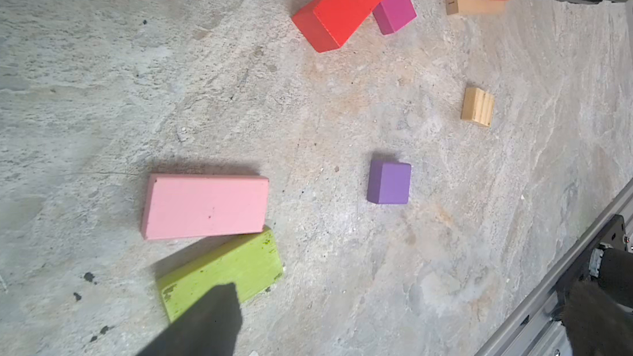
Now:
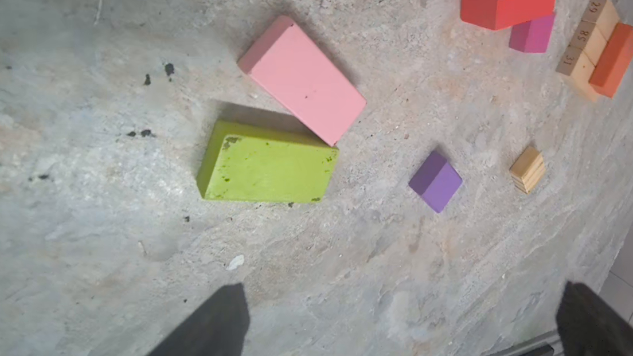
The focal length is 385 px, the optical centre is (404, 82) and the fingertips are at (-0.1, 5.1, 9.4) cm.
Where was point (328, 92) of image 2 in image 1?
[227, 198]
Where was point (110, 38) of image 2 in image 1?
[25, 292]
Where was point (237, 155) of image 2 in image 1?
[181, 296]
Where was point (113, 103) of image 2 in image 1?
[63, 330]
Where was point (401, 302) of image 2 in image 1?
[432, 284]
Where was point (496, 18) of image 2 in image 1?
[333, 37]
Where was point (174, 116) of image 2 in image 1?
[118, 303]
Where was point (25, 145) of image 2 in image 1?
out of view
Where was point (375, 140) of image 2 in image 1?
[309, 193]
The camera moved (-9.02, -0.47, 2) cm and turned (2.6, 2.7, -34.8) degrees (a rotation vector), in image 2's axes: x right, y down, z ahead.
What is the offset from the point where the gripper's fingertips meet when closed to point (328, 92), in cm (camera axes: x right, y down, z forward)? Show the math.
In image 1: (227, 198)
Lens distortion: small
Without the rotation = (227, 198) rotated by (-2.6, -2.7, 34.8) degrees = (163, 87)
Disparity in x = 163 − 328 = -165 px
Pixels from centre = 163 − 404 = -241 px
Depth = (focal length × move right − pixels from centre × move ahead) / disparity = (385 × (-9.02) − (-241) × 2) / (-165) = (-3472.7 − (-482)) / (-165) = -2990.7 / (-165) = 18.1 cm
Right of the camera = (x − centre x) × depth / focal length = (328 − 404) × 18.1 / 385 = -3.6 cm
Down from the camera = (y − centre y) × depth / focal length = (92 − 82) × 18.1 / 385 = 0.5 cm
Offset = (right, down, depth) − fingertips = (-3.6, 0.5, 18.1) − (-0.1, 5.1, 9.4) = (-3.5, -4.6, 8.7) cm
Is that point where the fingertips would close? no
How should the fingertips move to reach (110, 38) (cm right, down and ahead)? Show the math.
In image 1: (25, 292)
Lens distortion: small
Without the rotation = (25, 292) rotated by (-2.6, -2.7, 34.8) degrees = (-79, 47)
Disparity in x = -79 − 110 = -189 px
Pixels from centre = -79 − 404 = -483 px
Depth = (focal length × move right − pixels from centre × move ahead) / disparity = (385 × (-9.02) − (-483) × 2) / (-189) = (-3472.7 − (-966)) / (-189) = -2506.7 / (-189) = 13.3 cm
Right of the camera = (x − centre x) × depth / focal length = (110 − 404) × 13.3 / 385 = -10.2 cm
Down from the camera = (y − centre y) × depth / focal length = (38 − 82) × 13.3 / 385 = -1.5 cm
Offset = (right, down, depth) − fingertips = (-10.2, -1.5, 13.3) − (-0.1, 5.1, 9.4) = (-10.1, -6.6, 3.9) cm
Is that point where the fingertips would close? no
